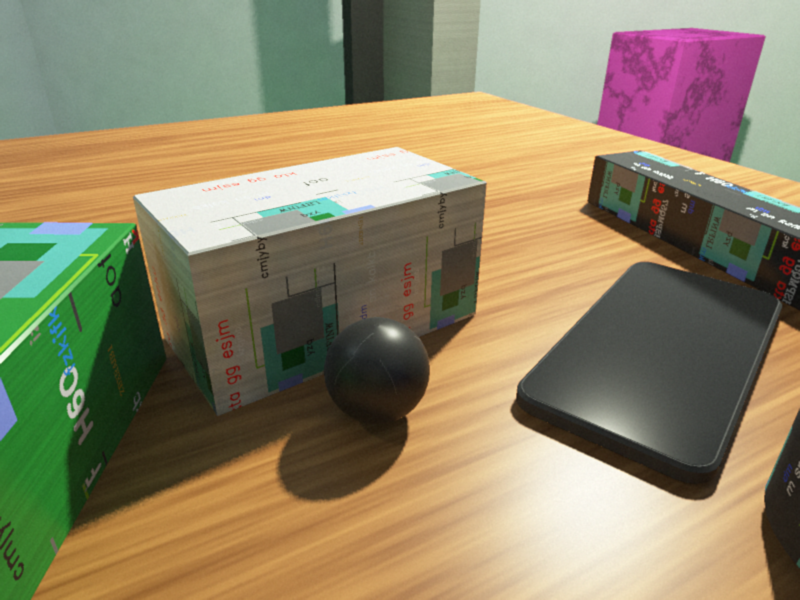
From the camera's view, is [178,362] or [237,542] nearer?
[237,542]

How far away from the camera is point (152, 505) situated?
0.628 feet

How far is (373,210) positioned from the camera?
0.23 meters

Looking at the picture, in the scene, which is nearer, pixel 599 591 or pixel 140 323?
pixel 599 591

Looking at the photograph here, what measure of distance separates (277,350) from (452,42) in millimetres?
1424

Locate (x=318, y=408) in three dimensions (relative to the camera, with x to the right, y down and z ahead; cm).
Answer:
(-3.2, 4.3, 23.4)

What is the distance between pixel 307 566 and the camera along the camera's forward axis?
172 millimetres

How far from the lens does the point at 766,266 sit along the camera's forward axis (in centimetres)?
31.6

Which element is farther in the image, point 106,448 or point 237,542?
point 106,448

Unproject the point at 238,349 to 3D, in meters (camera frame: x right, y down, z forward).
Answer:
(-0.060, 0.019, 0.221)

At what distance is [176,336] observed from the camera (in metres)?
0.25

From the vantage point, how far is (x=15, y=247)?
208 mm

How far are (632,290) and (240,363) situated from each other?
199mm

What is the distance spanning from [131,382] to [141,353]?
0.01m

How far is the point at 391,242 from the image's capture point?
244 millimetres

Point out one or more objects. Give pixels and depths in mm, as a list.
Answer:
- ball [377, 370]: 203 mm

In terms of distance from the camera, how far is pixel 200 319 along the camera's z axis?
20.7 centimetres

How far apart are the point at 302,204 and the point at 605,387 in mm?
140
